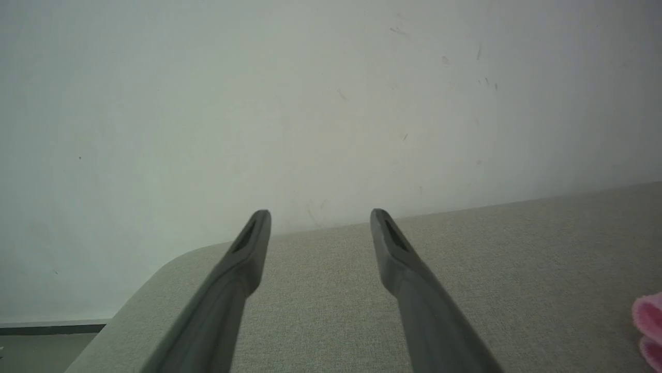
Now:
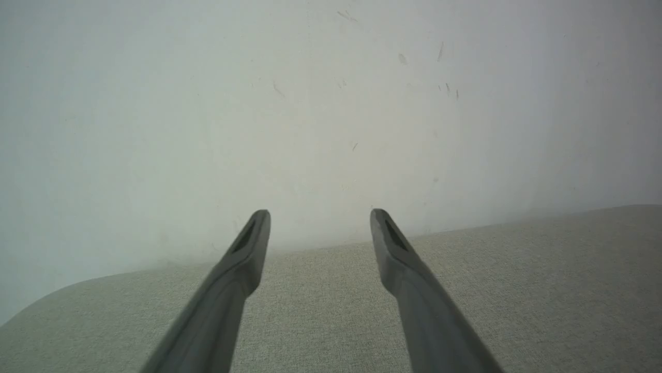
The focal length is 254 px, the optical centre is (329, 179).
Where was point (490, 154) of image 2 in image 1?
[528, 137]
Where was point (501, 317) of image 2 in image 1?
[529, 257]
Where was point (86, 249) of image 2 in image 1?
[193, 226]
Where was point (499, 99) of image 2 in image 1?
[535, 88]
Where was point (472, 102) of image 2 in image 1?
[509, 92]
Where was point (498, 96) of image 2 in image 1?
[534, 85]
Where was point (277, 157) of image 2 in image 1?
[341, 148]
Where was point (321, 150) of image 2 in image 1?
[376, 141]
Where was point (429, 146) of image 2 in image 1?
[470, 133]
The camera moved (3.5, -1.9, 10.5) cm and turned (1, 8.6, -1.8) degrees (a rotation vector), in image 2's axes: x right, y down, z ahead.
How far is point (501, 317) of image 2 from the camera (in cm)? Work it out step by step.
In image 1: (529, 257)
Lens distortion: small
Corrected for the turn = (529, 257) rotated by (-1, -8.6, 1.8) degrees = (472, 259)
Disparity in y = 259 - 317 = -58 px
Pixels from centre = 259 - 179 = 80 px
Depth = (focal length * move down - pixels from centre * move ahead) / disparity = (254 * (-1.9) - 80 * 10.5) / (-58) = (-482.6 - 840) / (-58) = -1322.6 / (-58) = 22.8 cm
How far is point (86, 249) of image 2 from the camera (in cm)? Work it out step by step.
In image 1: (193, 226)
Lens distortion: too large to triangulate
Depth: about 47.6 cm
